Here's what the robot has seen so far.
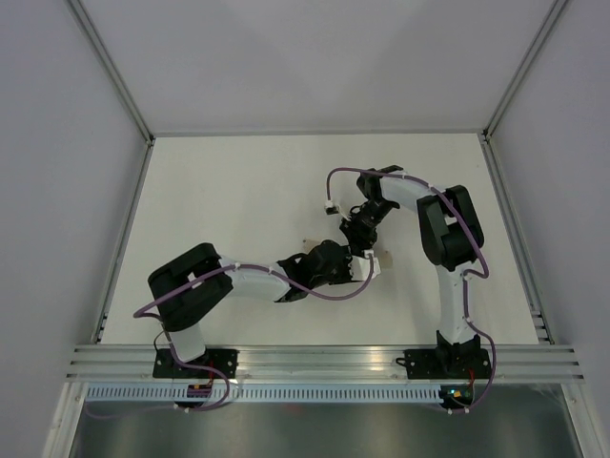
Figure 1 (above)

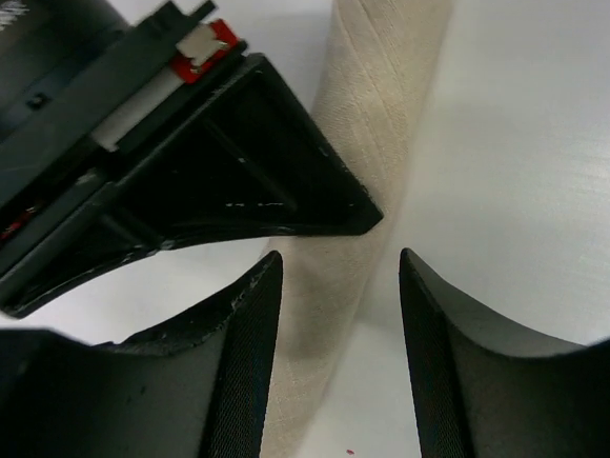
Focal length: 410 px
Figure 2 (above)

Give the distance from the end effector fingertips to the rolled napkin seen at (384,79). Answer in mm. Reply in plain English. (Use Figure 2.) I'd put it at 73 mm.
